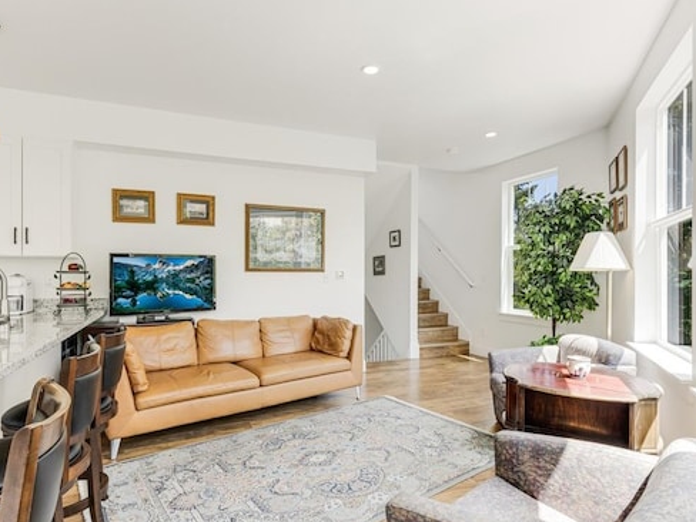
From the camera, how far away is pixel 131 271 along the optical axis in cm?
417

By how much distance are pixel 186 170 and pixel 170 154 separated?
242mm

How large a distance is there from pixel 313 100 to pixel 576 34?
7.00 ft

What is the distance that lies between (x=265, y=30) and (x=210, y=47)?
0.48 m

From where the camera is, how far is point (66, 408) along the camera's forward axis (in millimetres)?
986

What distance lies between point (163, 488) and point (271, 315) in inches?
105

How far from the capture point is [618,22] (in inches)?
107

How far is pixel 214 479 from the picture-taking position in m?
2.59

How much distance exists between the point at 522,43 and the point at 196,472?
351 centimetres

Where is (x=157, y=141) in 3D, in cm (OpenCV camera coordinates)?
(-185, -115, 425)

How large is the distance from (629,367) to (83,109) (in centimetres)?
501

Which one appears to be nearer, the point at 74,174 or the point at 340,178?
the point at 74,174

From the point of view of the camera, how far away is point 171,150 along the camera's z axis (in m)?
4.33

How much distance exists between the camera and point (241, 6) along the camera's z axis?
100 inches

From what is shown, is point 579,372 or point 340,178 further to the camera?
point 340,178

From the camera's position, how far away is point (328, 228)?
17.8 ft

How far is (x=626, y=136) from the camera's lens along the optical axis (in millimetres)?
3833

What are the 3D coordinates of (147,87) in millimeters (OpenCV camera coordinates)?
(-1685, -1455, 3692)

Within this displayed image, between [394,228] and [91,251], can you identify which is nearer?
[91,251]

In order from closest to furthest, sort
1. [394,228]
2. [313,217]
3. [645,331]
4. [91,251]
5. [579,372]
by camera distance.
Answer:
[579,372] < [645,331] < [91,251] < [313,217] < [394,228]

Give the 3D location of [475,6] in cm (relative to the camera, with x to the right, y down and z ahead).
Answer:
(74, -148, 255)

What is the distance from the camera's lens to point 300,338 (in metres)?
4.48

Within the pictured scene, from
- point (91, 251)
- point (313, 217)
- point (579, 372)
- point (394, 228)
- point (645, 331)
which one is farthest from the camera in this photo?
point (394, 228)
